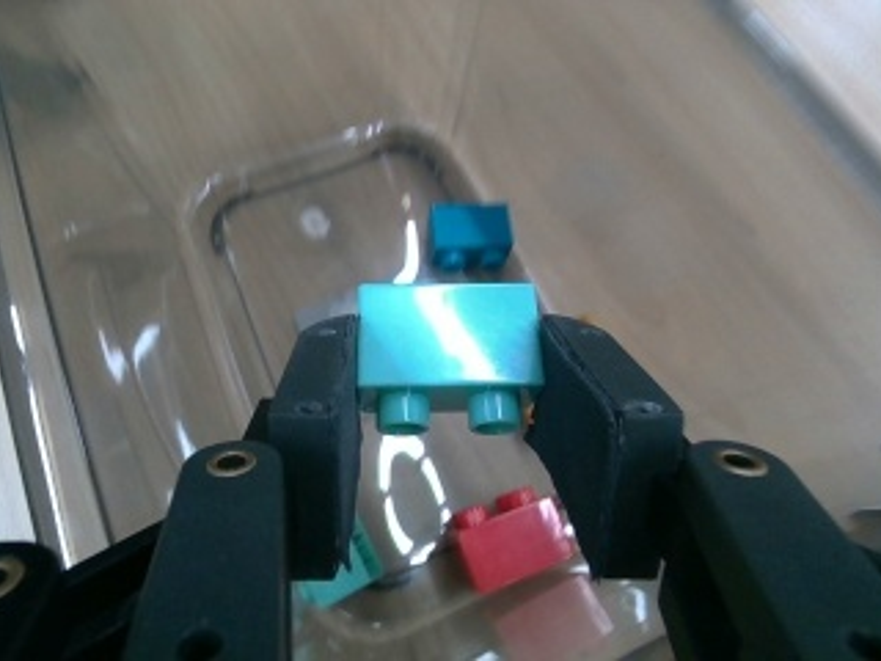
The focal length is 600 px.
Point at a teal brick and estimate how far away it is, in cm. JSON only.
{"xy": [452, 334], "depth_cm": 9.9}
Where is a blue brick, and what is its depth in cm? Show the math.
Pixel: (469, 235)
Opposite edges: (430, 236), (510, 236)
Size in the image = 510 - 430 = 80 px
True size ≈ 3.1 cm
Distance from the camera = focal length · true size / size in the image = 600 · 3.1 / 80 = 23.2 cm
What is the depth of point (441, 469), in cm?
21.8
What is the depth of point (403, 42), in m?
0.298
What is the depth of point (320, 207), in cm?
26.0
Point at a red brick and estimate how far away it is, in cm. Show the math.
Pixel: (513, 538)
Opposite edges: (496, 499), (528, 575)
Size in the image = √((528 - 496)² + (575 - 499)²) = 82 px
True size ≈ 2.4 cm
Distance from the camera = focal length · true size / size in the image = 600 · 2.4 / 82 = 17.6 cm
